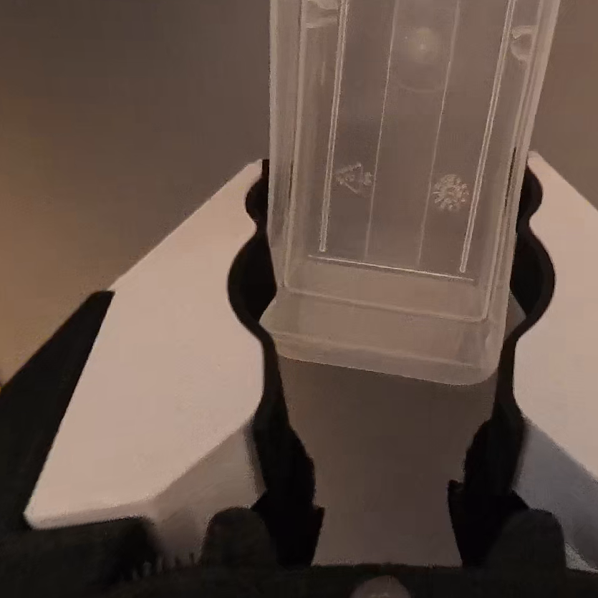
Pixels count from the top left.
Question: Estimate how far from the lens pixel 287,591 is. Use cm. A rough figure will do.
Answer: about 6 centimetres

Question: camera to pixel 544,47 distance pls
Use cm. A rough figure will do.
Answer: about 11 centimetres

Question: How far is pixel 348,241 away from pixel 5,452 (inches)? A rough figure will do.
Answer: about 3 inches

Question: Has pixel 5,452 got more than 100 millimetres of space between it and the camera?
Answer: no

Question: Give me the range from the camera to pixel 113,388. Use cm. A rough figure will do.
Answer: about 8 centimetres

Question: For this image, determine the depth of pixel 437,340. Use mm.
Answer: about 135 millimetres

